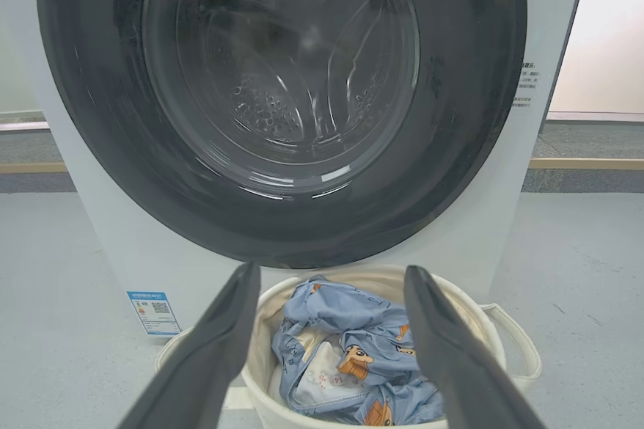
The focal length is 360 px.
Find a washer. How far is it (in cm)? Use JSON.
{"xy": [295, 118], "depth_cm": 45.9}
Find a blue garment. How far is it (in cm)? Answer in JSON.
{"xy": [353, 382], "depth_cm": 41.5}
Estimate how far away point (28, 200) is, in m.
1.204
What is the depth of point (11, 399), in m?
0.584
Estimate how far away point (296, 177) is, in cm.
49.4
